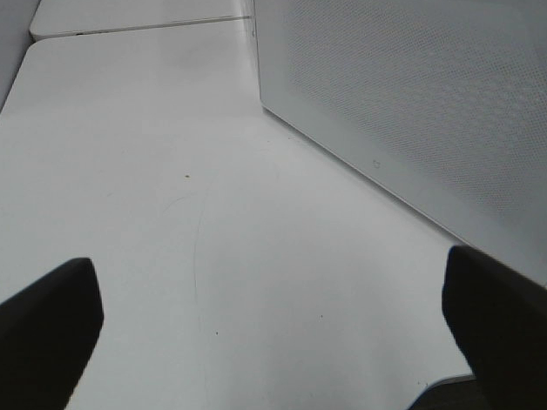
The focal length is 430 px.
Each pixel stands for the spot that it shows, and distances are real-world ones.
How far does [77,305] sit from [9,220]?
40.8 centimetres

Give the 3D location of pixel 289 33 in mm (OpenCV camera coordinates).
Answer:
(16, -166, 409)

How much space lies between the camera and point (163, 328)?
36.9 cm

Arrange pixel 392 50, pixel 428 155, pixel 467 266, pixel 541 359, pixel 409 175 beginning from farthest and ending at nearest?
pixel 409 175
pixel 428 155
pixel 392 50
pixel 467 266
pixel 541 359

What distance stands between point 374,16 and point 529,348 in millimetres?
286

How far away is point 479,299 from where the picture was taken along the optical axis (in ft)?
0.346

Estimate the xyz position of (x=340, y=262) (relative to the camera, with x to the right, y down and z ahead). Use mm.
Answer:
(61, 52, 396)

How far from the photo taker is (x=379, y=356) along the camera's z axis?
13.56 inches

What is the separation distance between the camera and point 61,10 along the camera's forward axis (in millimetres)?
716

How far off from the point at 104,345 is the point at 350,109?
297mm

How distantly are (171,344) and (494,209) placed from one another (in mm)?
279

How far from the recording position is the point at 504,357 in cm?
9.7

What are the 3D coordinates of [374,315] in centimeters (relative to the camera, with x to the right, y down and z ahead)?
(8.4, 9.2, 36.4)

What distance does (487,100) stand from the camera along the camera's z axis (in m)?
0.285

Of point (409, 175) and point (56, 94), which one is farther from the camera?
point (56, 94)

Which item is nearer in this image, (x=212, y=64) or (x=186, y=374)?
(x=186, y=374)

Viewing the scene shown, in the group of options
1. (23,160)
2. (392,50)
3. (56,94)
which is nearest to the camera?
(392,50)

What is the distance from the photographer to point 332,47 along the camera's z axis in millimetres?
373

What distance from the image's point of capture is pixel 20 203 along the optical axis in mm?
464

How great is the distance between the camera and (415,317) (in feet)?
1.185

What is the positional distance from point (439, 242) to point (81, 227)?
349mm

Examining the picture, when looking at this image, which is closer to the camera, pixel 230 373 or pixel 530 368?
pixel 530 368

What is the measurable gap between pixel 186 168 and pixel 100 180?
0.095m
